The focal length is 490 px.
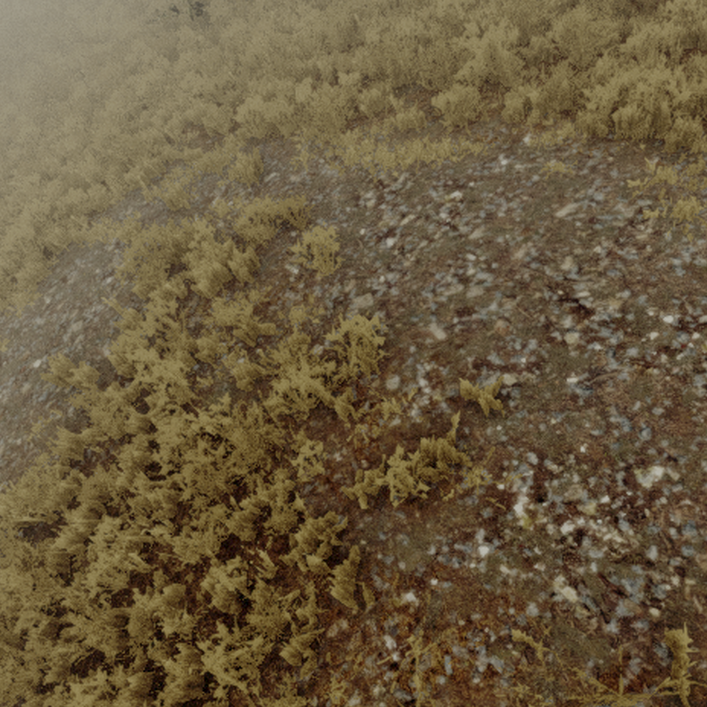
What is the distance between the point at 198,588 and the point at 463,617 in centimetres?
258

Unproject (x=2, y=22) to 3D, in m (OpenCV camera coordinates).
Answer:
(-14.63, -13.62, 20.95)

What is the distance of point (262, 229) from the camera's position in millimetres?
7124

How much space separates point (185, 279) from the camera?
7623mm

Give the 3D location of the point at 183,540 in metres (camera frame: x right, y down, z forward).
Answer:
(-1.67, 1.84, 4.55)

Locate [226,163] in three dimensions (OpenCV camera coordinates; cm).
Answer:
(-235, -341, 916)

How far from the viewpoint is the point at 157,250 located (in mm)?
7705

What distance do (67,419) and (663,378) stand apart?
282 inches

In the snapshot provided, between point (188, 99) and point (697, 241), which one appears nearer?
point (697, 241)

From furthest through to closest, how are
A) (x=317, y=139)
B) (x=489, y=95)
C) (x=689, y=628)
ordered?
1. (x=317, y=139)
2. (x=489, y=95)
3. (x=689, y=628)

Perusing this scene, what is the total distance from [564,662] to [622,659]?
381mm

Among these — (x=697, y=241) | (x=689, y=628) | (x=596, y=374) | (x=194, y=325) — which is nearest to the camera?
(x=689, y=628)

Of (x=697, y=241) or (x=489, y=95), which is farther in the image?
(x=489, y=95)

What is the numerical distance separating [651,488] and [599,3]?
271 inches

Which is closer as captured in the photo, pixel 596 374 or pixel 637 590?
pixel 637 590

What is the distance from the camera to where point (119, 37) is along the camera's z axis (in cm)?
1386

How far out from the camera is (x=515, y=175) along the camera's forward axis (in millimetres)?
6517

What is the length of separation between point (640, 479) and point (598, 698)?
1.71 meters

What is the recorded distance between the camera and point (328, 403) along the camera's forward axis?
528cm

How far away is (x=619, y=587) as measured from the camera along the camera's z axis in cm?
360

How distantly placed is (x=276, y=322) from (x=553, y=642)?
4602 mm

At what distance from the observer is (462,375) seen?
200 inches

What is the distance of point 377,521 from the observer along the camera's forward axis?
445cm
